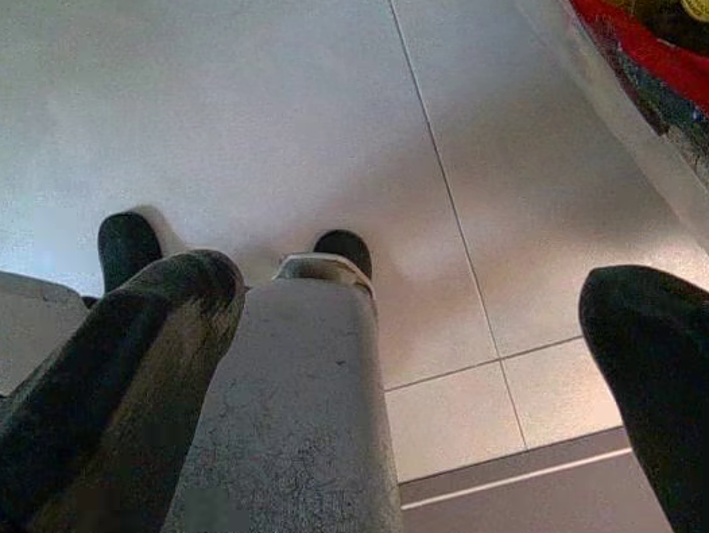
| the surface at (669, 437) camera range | 79 millimeters |
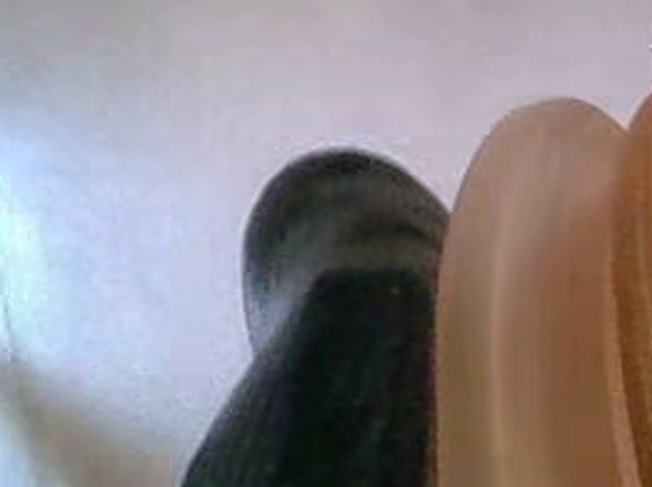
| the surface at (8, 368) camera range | 776 millimeters |
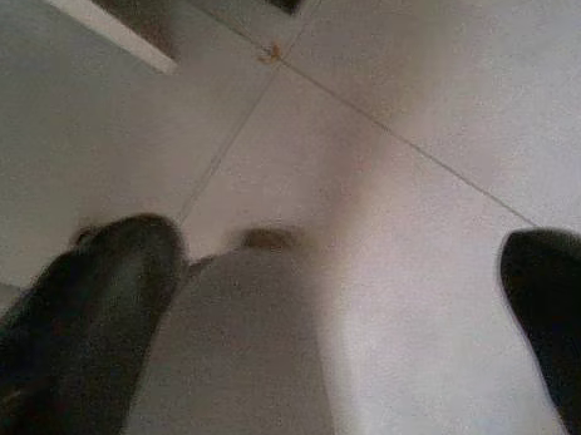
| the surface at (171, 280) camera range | 102 millimeters |
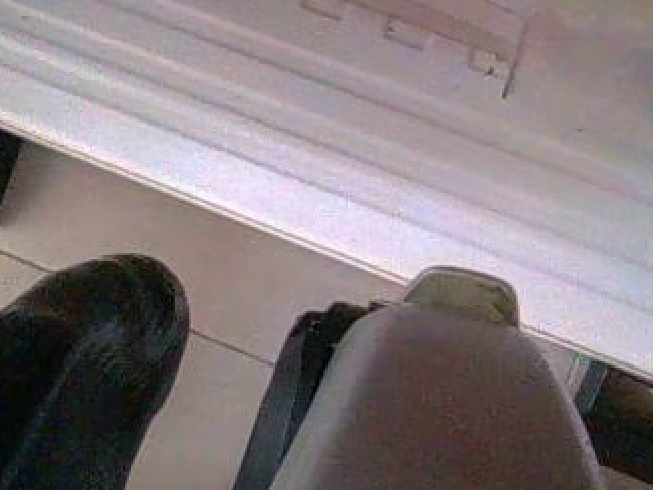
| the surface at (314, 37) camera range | 372 millimeters |
